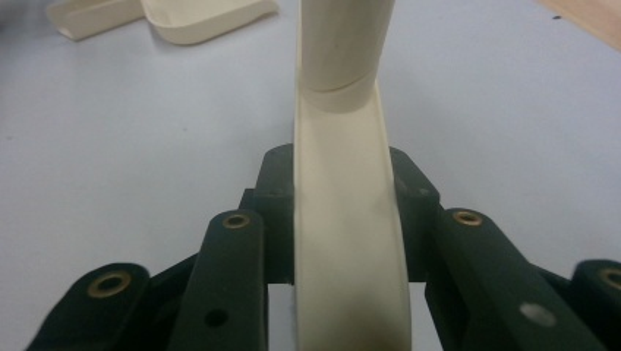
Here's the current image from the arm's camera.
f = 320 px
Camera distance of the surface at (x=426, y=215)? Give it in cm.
8 centimeters

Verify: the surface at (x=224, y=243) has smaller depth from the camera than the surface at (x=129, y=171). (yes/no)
Yes

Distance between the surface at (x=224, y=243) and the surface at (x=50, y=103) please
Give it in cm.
26 centimeters

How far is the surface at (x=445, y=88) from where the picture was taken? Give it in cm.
21 centimeters

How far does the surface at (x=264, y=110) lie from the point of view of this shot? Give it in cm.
22 centimeters

